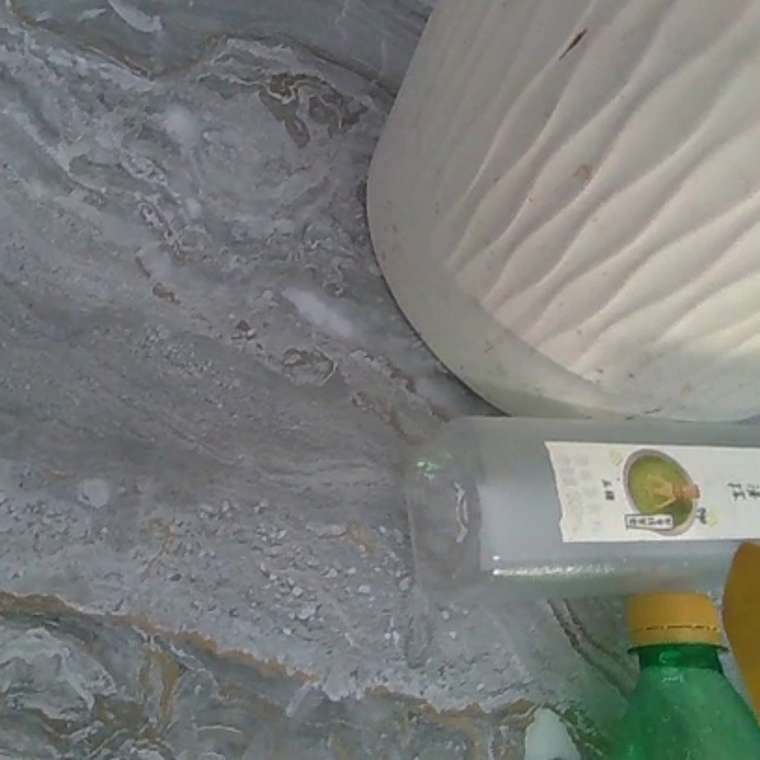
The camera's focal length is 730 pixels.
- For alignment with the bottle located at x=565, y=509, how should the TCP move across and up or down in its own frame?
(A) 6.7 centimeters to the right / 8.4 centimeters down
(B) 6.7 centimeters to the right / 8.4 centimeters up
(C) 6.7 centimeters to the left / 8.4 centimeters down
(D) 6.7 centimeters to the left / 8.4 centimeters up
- (A)
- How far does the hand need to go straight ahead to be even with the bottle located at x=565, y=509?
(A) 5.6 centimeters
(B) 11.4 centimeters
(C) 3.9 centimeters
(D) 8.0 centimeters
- (B)
